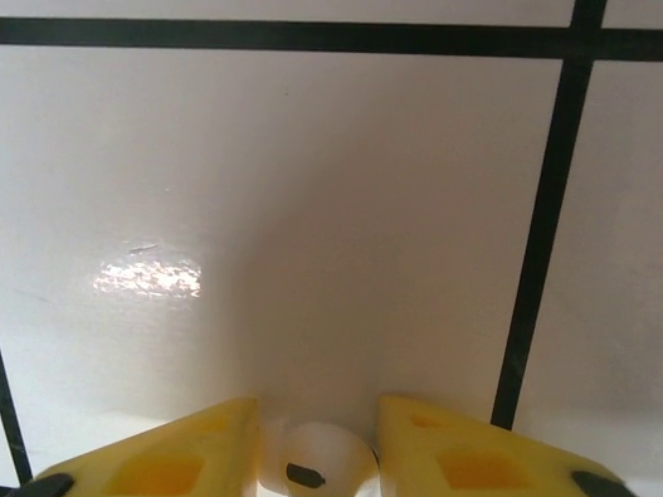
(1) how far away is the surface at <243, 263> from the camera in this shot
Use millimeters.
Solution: 83
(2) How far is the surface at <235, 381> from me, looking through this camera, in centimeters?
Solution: 9.3
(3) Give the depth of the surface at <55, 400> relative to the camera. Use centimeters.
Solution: 9.9
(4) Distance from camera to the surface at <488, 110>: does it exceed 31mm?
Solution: Yep.
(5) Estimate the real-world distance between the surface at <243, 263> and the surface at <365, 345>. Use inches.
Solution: 1.0
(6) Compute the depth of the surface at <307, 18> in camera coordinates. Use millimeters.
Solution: 67
